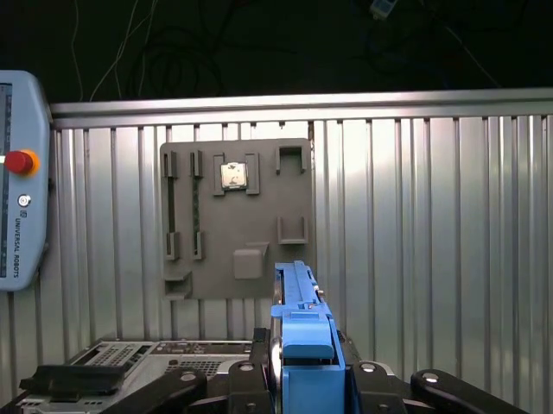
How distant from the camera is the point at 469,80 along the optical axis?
129.8 centimetres

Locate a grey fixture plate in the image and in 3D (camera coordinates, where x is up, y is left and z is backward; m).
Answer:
[238,216], at (-0.006, 0.053, -0.467)

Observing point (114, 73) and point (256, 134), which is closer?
point (256, 134)

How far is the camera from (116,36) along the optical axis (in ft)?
4.347

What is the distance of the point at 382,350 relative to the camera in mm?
477

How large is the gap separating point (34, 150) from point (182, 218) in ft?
0.703

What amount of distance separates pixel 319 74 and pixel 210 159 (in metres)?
0.990

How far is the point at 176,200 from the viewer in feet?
1.537

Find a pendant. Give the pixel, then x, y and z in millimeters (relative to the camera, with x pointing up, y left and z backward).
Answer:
(18,172), at (51, 329, -431)

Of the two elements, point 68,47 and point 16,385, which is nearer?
point 16,385

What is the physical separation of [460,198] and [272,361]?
44.3 centimetres

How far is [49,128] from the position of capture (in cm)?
46.0

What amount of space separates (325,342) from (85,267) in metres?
0.473

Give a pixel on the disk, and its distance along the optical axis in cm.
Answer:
(299, 336), 11.7 cm

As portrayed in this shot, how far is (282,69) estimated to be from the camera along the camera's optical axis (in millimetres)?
1309

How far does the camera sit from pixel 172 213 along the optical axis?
1.528 ft

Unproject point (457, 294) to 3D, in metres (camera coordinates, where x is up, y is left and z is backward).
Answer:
(-0.116, -0.253, -0.474)

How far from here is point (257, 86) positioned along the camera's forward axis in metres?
1.312

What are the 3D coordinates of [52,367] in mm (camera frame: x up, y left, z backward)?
(-162, 232, -350)
